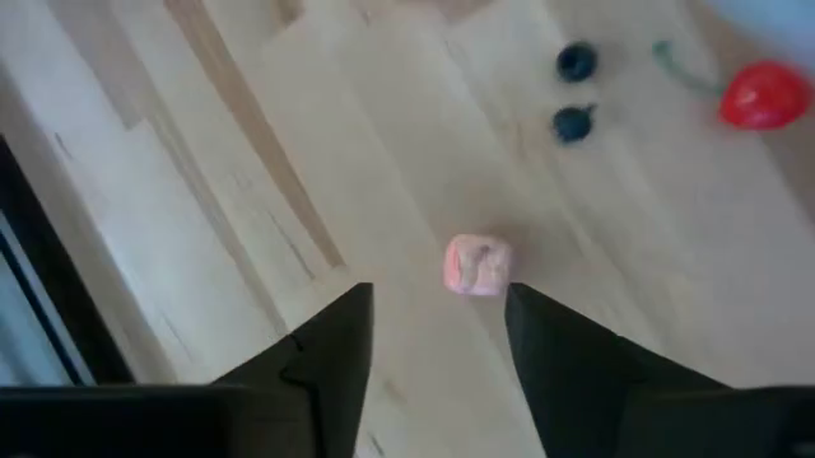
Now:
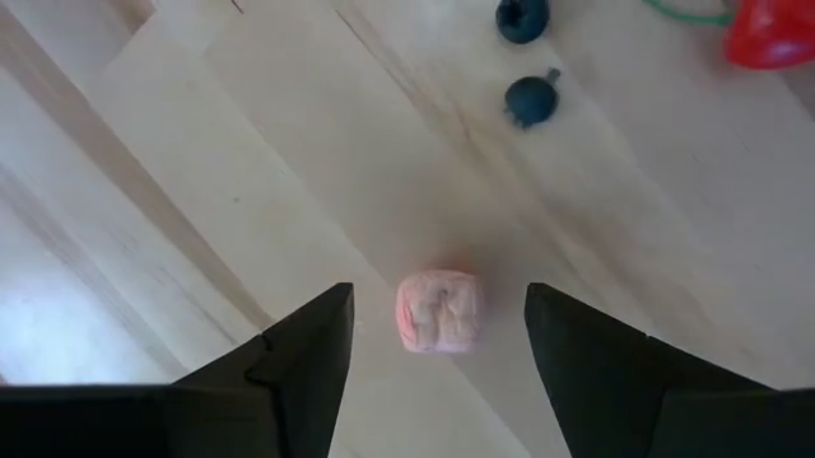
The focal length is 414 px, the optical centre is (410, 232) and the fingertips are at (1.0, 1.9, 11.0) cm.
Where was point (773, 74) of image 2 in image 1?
[754, 133]
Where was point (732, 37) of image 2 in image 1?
[724, 104]
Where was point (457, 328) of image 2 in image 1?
[491, 277]
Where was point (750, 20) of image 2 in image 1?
[738, 95]
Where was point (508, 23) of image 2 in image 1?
[565, 66]
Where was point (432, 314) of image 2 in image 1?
[474, 263]
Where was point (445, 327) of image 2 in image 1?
[482, 275]
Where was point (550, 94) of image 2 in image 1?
[587, 122]
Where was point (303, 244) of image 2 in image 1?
[380, 205]
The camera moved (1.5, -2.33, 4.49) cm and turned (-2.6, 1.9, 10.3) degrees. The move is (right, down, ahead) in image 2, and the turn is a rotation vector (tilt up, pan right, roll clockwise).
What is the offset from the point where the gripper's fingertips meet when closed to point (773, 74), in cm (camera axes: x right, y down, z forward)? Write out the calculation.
Same point in image 1: (754, 133)
Lens distortion: small
Corrected for the turn = (754, 133) rotated by (2.6, -1.9, -10.3) degrees = (712, 57)
Shift in x = 712 - 773 = -61 px
Pixels from centre = 712 - 410 = 302 px
Depth = (focal length × move right - pixels from centre × move ahead) / shift = (414 × 1.5 - 302 × 4.49) / (-61) = (621 - 1355.98) / (-61) = -734.98 / (-61) = 12.0 cm
Right of the camera ≈ 10.7 cm
Down from the camera ≈ -4.7 cm
From the fingertips = (right, down, depth) - fingertips = (10.7, -4.7, 12.0) - (1.0, 1.9, 11.0) = (9.7, -6.6, 1.0) cm
Between the fingers? no
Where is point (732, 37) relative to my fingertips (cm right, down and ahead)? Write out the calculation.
Same point in image 1: (724, 104)
Lens distortion: small
Corrected for the turn = (724, 104) rotated by (2.6, -1.9, -10.3) degrees = (679, 33)
Shift in x = 679 - 732 = -53 px
Pixels from centre = 679 - 410 = 269 px
Depth = (focal length × move right - pixels from centre × move ahead) / shift = (414 × 1.5 - 269 × 4.49) / (-53) = (621 - 1207.81) / (-53) = -586.81 / (-53) = 11.1 cm
Right of the camera ≈ 8.8 cm
Down from the camera ≈ -5.3 cm
From the fingertips = (right, down, depth) - fingertips = (8.8, -5.3, 11.1) - (1.0, 1.9, 11.0) = (7.8, -7.2, 0.1) cm
Between the fingers? no
